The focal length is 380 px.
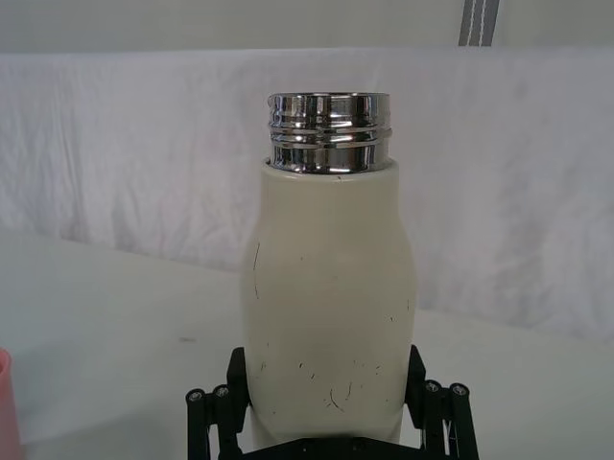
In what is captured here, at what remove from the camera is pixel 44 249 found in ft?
2.02

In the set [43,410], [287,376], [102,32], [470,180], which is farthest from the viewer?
[102,32]

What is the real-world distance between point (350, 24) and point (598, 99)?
1.423ft

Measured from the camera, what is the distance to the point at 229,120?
55.0 centimetres

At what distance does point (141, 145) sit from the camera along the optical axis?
614 millimetres

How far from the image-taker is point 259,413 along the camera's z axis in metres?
0.15

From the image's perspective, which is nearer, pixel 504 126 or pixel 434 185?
pixel 504 126

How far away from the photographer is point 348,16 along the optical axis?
0.68 metres

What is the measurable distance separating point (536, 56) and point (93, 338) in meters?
0.57

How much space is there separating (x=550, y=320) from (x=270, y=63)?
50.0 centimetres

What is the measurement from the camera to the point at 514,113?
1.420ft

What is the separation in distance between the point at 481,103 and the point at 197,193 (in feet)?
1.39

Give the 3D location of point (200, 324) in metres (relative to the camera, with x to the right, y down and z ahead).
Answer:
(-0.122, 0.099, 0.421)

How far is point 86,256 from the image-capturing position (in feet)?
1.94

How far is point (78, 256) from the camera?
591 millimetres

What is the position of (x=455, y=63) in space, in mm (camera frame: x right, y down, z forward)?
(169, -202, 438)

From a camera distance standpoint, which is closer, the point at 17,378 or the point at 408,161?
the point at 17,378

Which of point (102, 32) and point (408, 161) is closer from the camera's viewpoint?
point (408, 161)

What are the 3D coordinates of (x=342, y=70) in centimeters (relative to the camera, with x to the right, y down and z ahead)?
(4.1, -21.1, 47.9)

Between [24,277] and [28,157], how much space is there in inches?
12.24

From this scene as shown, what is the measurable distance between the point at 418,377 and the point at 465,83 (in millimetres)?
396

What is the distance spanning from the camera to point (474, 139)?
0.45 metres

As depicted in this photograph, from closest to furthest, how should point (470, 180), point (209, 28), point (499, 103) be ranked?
point (499, 103) → point (470, 180) → point (209, 28)
